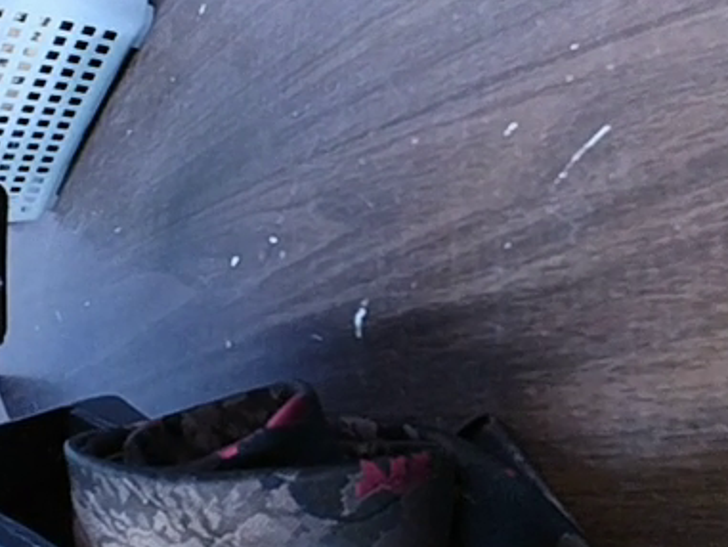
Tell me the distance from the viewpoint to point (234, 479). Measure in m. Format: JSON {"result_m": 0.089}
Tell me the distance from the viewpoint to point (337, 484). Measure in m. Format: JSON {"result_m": 0.086}
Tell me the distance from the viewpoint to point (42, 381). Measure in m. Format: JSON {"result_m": 0.373}
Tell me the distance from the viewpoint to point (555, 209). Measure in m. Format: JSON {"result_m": 0.114}
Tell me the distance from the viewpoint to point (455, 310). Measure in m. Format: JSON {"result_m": 0.128}
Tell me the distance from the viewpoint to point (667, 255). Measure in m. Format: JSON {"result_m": 0.095}
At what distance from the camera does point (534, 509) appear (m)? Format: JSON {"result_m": 0.095}
